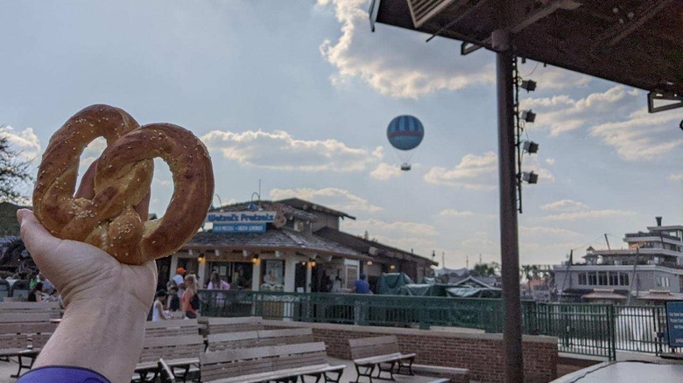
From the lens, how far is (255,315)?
16281 mm

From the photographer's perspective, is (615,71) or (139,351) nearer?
(139,351)

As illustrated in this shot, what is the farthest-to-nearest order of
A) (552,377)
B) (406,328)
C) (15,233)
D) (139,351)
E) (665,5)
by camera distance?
(15,233)
(406,328)
(552,377)
(665,5)
(139,351)

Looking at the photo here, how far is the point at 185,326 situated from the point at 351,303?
508cm

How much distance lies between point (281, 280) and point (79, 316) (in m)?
20.4

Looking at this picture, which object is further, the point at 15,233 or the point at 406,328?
the point at 15,233

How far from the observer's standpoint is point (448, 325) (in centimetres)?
1317

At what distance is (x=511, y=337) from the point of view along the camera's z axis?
10.7 m

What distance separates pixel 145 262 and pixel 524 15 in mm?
10243

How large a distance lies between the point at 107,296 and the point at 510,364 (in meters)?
9.70

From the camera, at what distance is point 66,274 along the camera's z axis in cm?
241

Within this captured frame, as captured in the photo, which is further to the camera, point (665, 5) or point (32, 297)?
point (32, 297)

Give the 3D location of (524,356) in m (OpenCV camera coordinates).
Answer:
(4.03, 3.63, 11.87)

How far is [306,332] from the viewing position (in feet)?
39.0

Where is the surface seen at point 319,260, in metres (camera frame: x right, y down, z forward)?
(-1.02, 3.13, 24.58)

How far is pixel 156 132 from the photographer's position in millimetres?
2629

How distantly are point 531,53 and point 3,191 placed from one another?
1047 inches

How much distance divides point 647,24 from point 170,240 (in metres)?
11.5

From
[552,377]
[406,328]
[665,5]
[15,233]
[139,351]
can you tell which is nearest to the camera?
[139,351]

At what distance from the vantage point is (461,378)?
421 inches

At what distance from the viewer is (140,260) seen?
2.51 meters

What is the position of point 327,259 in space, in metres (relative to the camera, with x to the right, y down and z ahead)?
(-0.61, 3.07, 24.45)

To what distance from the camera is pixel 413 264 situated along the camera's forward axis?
32406 millimetres
